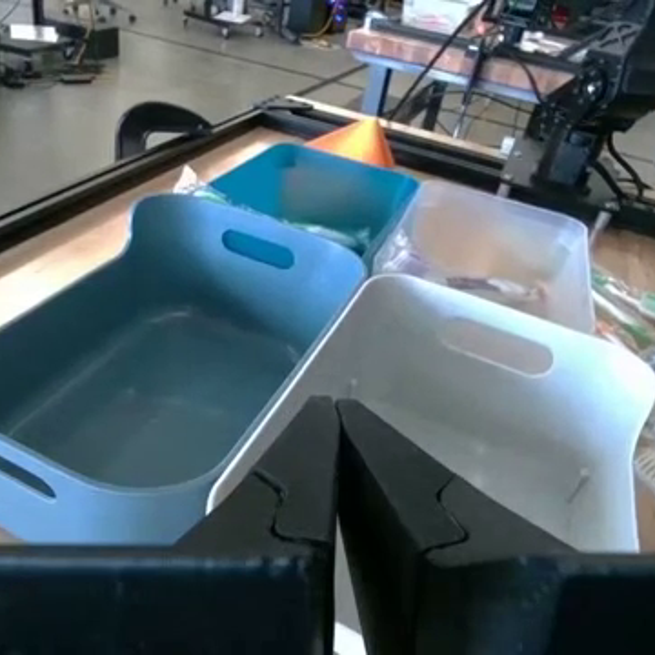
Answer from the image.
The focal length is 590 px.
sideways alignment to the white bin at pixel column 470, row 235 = right: 149 mm
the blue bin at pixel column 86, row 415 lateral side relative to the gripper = left
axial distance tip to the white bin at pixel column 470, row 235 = 394 mm
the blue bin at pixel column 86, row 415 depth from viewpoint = 303 mm
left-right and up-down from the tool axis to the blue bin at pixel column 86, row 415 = left: 109 mm, then down: 88 mm
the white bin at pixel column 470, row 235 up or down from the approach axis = down
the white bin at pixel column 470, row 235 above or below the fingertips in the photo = above
